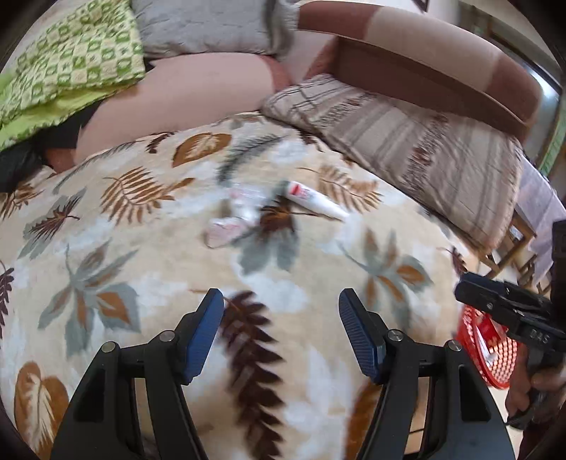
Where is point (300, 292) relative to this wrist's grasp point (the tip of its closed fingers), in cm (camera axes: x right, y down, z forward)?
(2.0, 2.6, 9.7)

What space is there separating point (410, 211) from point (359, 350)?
375 mm

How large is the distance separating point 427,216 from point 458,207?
0.081m

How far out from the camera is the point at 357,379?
16.5 centimetres

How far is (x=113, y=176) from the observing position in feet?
0.977

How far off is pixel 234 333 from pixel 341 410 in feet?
0.408

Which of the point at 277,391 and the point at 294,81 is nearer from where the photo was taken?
the point at 277,391

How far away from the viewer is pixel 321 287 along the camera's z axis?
235 millimetres

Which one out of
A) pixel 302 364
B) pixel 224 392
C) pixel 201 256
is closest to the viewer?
pixel 224 392

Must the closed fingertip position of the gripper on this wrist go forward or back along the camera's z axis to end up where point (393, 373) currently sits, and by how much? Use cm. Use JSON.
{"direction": "back", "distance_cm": 7.8}

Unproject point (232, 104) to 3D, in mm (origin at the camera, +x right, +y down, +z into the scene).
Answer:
(-144, -380, 538)

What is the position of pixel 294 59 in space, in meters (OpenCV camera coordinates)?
(0.047, -0.650, 0.612)

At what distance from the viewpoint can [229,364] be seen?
16.2 centimetres

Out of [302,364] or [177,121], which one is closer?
[302,364]

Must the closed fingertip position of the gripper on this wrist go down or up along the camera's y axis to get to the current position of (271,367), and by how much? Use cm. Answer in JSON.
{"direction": "down", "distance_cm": 8.1}

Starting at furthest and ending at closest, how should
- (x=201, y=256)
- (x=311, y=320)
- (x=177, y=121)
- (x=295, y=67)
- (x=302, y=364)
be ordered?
(x=295, y=67) → (x=177, y=121) → (x=201, y=256) → (x=311, y=320) → (x=302, y=364)

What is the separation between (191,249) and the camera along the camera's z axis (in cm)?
24.0

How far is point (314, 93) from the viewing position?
0.555m

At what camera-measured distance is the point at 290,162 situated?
391 mm

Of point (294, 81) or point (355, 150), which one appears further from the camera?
point (294, 81)

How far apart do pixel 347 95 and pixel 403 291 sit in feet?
1.984

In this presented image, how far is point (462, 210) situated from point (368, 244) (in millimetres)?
263

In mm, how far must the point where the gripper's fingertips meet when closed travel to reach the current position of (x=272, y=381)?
95

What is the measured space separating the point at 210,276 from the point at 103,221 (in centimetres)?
18.8

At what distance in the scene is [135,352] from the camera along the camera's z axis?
63 millimetres

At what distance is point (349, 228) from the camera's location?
12.14 inches

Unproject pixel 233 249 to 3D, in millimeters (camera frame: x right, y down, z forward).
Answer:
(-57, 17, 254)
